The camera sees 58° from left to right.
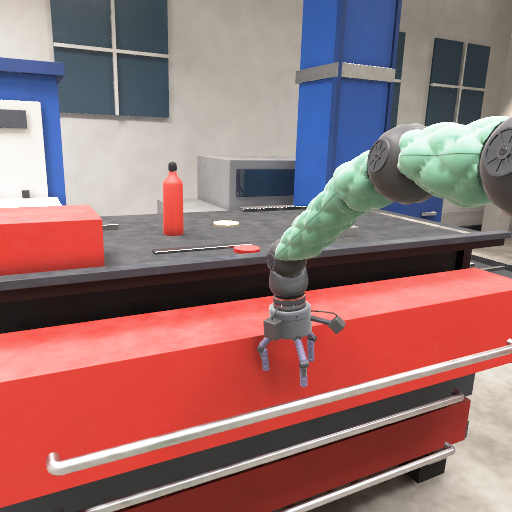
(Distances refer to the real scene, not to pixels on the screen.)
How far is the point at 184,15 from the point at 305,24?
1.88m

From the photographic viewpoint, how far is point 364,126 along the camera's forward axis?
9.546 feet

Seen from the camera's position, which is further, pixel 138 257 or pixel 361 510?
pixel 361 510

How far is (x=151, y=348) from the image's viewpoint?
0.89 m

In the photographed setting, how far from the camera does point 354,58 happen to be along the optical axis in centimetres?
276.2

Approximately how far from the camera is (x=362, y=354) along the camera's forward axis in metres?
1.11

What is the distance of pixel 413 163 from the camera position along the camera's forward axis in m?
0.51

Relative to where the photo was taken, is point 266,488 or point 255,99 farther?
point 255,99

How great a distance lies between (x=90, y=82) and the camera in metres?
4.12

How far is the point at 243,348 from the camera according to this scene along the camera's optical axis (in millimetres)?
952

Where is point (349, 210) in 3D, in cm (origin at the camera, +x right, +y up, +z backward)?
(13.7, 6.7, -67.7)

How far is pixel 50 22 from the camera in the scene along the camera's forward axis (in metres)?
3.91

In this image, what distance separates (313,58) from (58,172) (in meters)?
1.75

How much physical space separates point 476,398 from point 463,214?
4948 millimetres

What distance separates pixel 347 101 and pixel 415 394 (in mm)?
1932

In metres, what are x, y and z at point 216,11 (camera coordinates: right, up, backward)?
(-0.385, 2.384, -4.501)

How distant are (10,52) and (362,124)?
3.00 m

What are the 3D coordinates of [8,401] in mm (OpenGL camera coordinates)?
(-412, -242, -768)

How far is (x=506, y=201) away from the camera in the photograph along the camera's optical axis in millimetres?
400

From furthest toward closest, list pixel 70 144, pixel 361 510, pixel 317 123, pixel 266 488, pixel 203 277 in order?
pixel 70 144, pixel 317 123, pixel 361 510, pixel 266 488, pixel 203 277

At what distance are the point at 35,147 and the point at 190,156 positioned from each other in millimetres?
2155

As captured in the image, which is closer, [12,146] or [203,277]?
[203,277]

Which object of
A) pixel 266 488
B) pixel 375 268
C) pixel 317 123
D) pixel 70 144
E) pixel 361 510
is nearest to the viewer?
pixel 266 488
